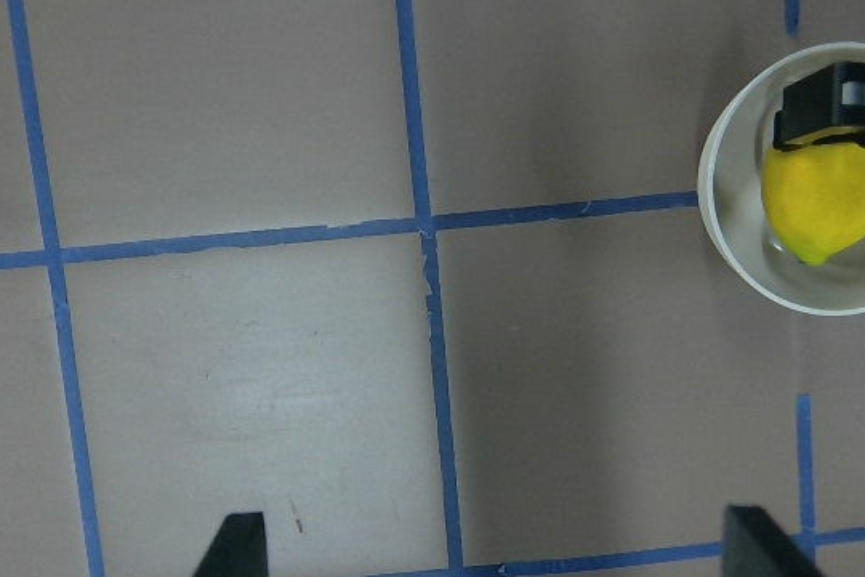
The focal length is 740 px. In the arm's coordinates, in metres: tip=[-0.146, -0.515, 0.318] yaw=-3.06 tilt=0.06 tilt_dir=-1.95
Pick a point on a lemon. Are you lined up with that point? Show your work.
Lemon: pixel (824, 191)
Going straight down, the gripper lands at: (442, 315)
Gap right in the image ≈ 0.215 m
Gap up in the image ≈ 0.076 m
Image right, in the arm's axes = (cos(yaw), sin(yaw)) = (cos(-3.06), sin(-3.06)) = (-0.997, -0.082)
Image up, in the arm's axes = (-sin(yaw), cos(yaw)) = (0.082, -0.997)
Move = gap right × image right + gap up × image up = 0.215 × (-0.997, -0.082) + 0.076 × (0.082, -0.997) = (-0.208, -0.093) m
New position = tip + move = (-0.146, -0.515) + (-0.208, -0.093) = (-0.354, -0.608) m
Distance to move = √((-0.208)² + (-0.093)²) = 0.228 m
Lined up (within 0.02 m)? 0.228 ≥ 0.02, so no
